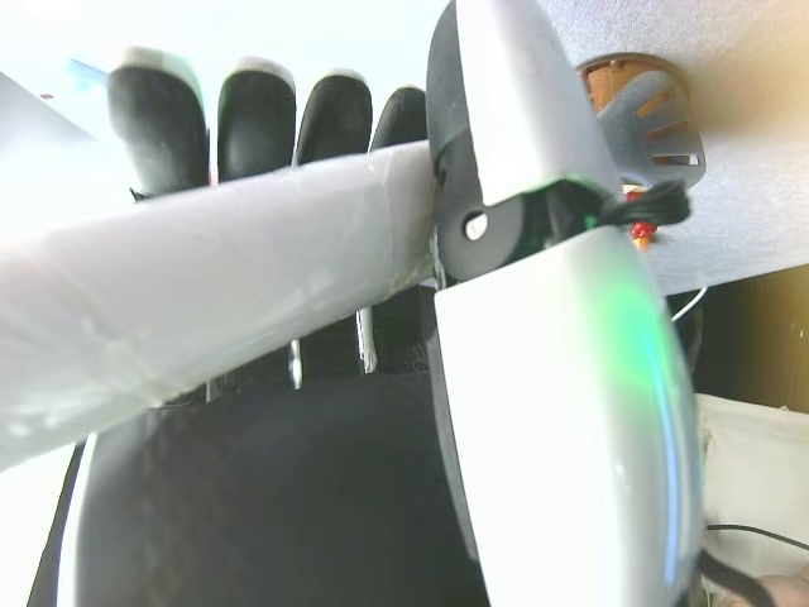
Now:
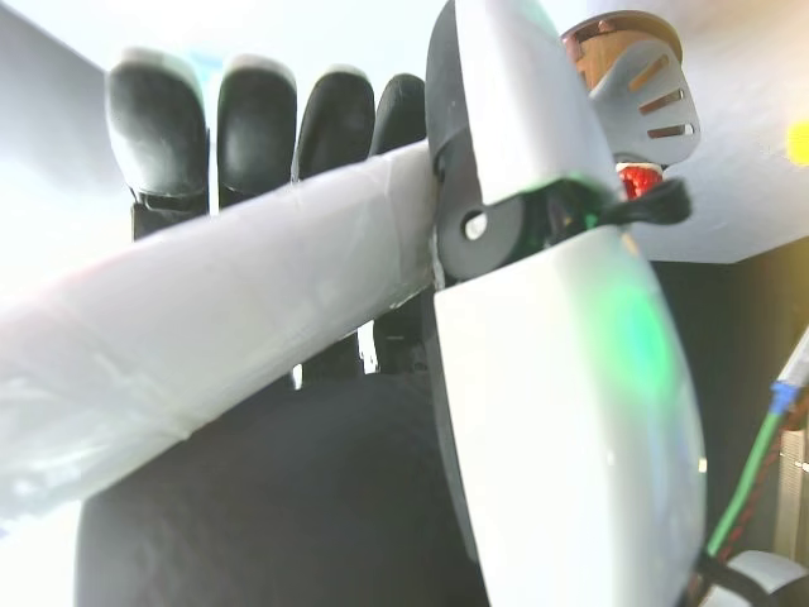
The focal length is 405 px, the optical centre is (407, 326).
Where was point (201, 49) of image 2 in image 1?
[80, 61]
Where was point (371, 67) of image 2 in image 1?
hidden
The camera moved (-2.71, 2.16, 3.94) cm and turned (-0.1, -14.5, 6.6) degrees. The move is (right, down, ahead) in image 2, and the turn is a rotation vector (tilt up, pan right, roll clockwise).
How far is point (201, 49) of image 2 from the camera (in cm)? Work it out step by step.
Match in image 1: (80, 61)
Lens distortion: too large to triangulate
Estimated depth ≈ 21.1 cm
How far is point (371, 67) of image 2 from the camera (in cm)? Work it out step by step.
Match in image 1: hidden, so can't triangulate
Estimated depth ≈ 23.6 cm
